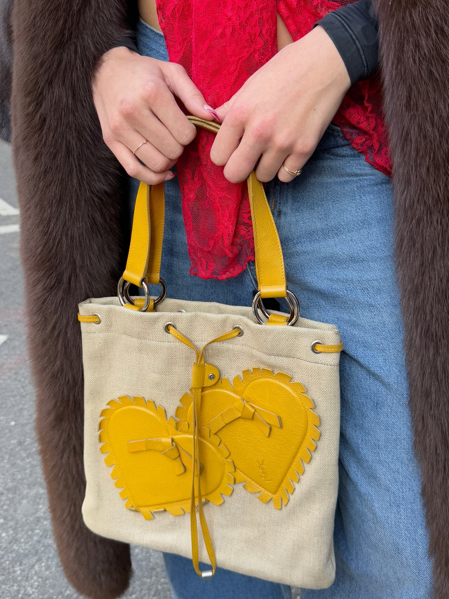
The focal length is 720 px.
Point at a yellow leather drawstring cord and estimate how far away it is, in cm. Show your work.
Location: (195, 450)
Edges: (188, 339), (203, 578)
Apparent size = sqrt((203 - 188)^2 + (578 - 339)^2) = 239 px
Real size: about 18.4 cm
Depth = focal length * real size / apparent size = 720 * 18.4 / 239 = 55.4 cm
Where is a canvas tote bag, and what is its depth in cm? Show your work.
Location: (211, 416)
Edges: (146, 186), (261, 577)
Apparent size = sqrt((261 - 146)^2 + (577 - 186)^2) = 408 px
Real size: about 31.9 cm
Depth = focal length * real size / apparent size = 720 * 31.9 / 408 = 56.3 cm
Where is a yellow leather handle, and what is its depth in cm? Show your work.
Location: (154, 235)
Edges: (132, 226), (279, 244)
Apparent size = sqrt((279 - 132)^2 + (244 - 226)^2) = 148 px
Real size: about 11.5 cm
Depth = focal length * real size / apparent size = 720 * 11.5 / 148 = 55.9 cm
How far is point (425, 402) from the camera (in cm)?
48.1
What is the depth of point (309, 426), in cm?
52.8
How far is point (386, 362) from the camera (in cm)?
51.8
